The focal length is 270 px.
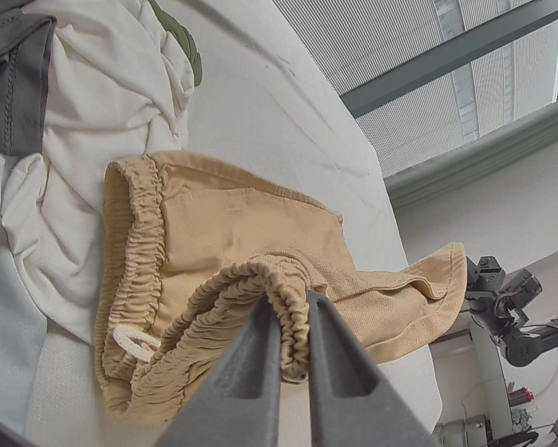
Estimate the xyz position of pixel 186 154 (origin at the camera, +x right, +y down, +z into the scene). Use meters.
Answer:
(-0.073, -0.052, 0.198)

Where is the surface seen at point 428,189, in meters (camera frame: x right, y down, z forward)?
(1.118, -0.217, 1.823)

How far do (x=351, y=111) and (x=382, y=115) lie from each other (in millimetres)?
211

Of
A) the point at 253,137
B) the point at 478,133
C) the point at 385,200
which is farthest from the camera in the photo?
the point at 478,133

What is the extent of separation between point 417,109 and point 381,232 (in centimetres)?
94.0

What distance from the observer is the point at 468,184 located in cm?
179.9

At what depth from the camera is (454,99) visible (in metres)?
1.265

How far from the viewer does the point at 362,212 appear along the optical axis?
2.464 ft

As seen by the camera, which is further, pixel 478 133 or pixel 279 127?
pixel 478 133

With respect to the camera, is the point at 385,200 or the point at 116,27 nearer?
the point at 116,27

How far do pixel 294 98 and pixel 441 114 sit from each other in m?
1.313

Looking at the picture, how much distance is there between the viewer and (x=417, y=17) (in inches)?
37.16

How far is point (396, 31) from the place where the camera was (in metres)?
1.018

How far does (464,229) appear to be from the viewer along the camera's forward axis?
1761 mm

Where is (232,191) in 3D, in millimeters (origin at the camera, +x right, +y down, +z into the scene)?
(-48, -32, 274)

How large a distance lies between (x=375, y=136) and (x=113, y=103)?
1620 mm

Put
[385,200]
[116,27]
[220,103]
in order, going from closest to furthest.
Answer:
[116,27]
[220,103]
[385,200]

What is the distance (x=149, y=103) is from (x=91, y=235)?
97 millimetres

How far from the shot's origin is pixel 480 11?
86.6cm

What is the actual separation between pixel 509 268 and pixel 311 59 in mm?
1903

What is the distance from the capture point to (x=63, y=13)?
0.107m

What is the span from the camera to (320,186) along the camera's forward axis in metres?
0.532
